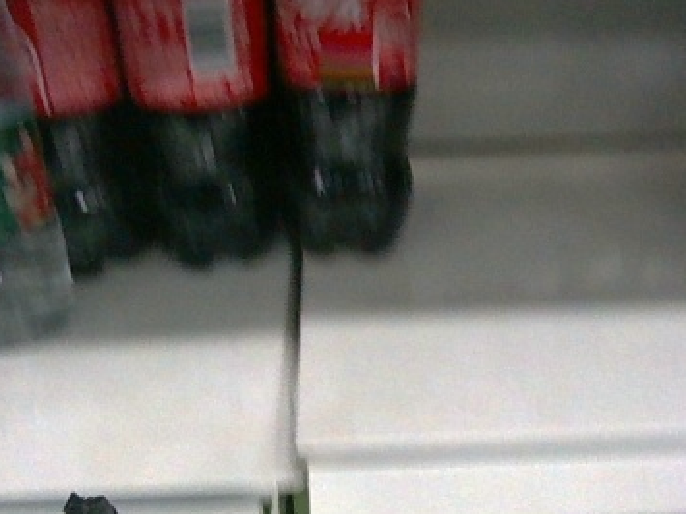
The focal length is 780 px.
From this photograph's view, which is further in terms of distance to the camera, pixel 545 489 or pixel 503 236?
pixel 503 236

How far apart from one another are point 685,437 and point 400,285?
0.18 metres

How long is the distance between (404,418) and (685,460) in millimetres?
116

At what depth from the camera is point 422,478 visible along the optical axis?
30.0cm

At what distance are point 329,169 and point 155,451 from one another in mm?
188

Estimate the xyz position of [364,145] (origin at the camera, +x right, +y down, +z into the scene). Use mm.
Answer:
(13, -60, 433)

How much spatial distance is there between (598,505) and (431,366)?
0.10 meters

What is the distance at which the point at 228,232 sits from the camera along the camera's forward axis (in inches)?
18.11

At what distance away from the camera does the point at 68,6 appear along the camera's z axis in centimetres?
40.1

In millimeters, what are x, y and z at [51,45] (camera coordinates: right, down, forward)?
(-145, -105, 402)

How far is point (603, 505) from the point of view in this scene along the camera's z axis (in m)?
0.30

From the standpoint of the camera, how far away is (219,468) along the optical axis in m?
0.32

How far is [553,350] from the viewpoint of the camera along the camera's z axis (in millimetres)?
369

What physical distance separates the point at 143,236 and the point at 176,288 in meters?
0.05

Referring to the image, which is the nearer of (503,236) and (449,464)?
(449,464)

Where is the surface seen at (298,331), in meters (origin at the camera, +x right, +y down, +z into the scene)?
(-0.023, 0.040, 0.410)

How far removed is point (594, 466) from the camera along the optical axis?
30.2cm

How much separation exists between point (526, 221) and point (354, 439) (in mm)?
251

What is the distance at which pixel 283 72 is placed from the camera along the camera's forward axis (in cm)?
42.6

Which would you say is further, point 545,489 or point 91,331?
point 91,331

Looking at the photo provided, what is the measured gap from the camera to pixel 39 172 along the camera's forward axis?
38.1cm
